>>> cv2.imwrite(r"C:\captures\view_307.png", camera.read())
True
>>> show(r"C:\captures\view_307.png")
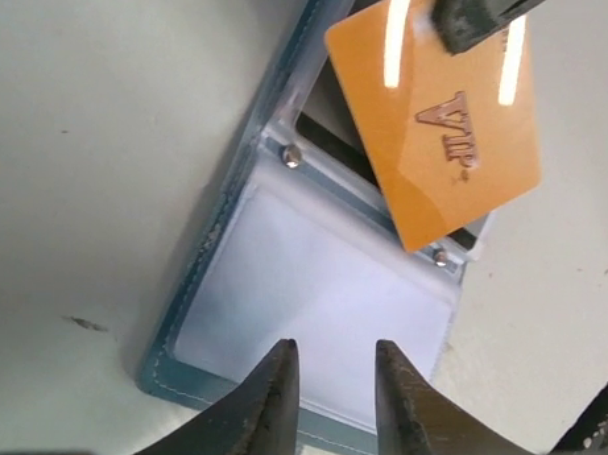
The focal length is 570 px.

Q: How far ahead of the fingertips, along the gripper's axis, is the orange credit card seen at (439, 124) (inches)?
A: 2.4 inches
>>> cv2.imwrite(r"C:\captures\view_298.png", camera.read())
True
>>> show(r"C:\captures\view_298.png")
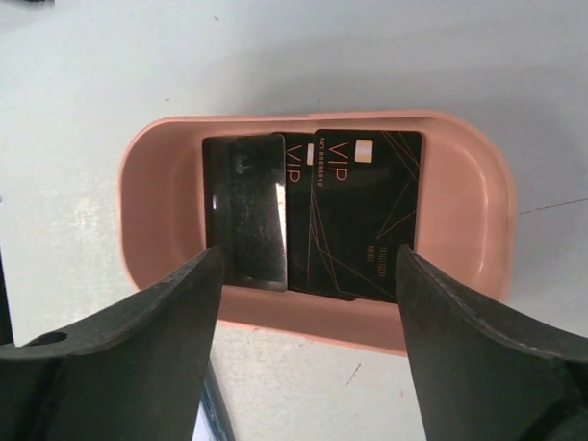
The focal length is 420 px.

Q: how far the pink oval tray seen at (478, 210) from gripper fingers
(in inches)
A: 3.8 inches
